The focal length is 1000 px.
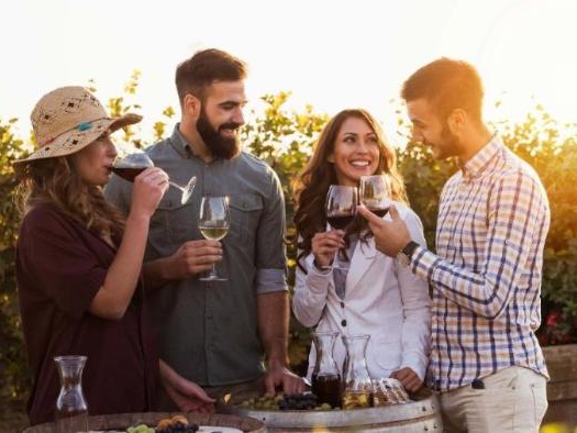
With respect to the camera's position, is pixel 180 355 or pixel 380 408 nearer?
pixel 380 408

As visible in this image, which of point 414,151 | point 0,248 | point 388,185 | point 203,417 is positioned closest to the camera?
point 203,417

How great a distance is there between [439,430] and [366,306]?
634 mm

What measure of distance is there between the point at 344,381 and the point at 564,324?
12.5 feet

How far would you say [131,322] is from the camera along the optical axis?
3.51 meters

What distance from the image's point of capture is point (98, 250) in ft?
11.1

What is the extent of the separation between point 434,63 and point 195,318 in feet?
4.55

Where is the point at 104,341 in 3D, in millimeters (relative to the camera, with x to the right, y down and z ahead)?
(-623, 423, 3409)

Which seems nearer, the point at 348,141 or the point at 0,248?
the point at 348,141

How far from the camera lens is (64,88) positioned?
370 centimetres

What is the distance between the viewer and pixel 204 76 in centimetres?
406

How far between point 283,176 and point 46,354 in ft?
9.13

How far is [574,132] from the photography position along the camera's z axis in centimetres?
743

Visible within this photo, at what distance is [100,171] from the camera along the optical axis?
11.8 feet

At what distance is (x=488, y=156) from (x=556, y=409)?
320 cm

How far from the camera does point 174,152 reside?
421 cm

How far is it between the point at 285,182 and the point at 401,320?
2.33 m

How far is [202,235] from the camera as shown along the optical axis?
406 cm

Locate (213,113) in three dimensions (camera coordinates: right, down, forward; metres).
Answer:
(-0.30, -0.41, 4.05)

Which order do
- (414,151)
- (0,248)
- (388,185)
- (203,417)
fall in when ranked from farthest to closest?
(414,151) > (0,248) > (388,185) > (203,417)

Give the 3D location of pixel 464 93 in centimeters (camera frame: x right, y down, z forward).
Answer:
(63, -44, 357)

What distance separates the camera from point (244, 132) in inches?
240

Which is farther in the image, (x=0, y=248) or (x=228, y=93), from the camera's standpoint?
(x=0, y=248)
